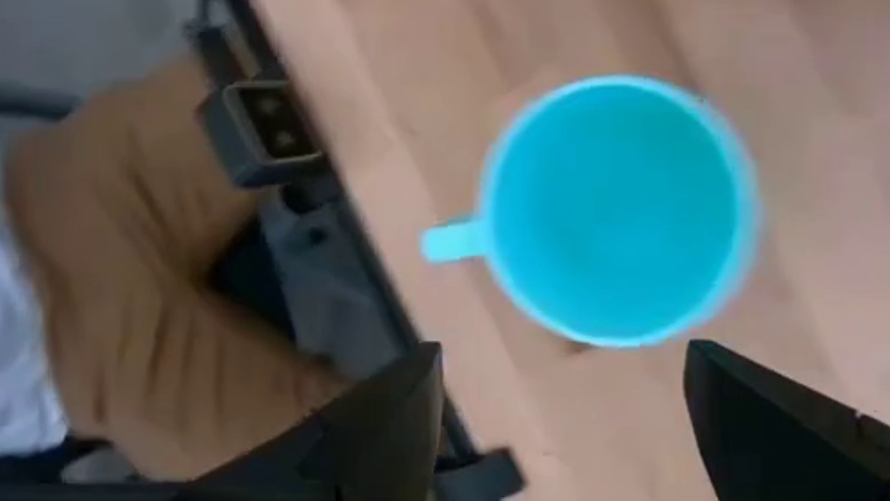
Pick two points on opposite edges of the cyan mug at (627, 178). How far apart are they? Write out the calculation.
Physical size: about 8.5 cm
Endpoints: (544, 326), (678, 90)
Size in the image = sqrt((678 - 544)^2 + (326 - 90)^2) = 271 px
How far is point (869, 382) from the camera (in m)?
0.251
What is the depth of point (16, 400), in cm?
64.5
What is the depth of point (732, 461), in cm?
8.7
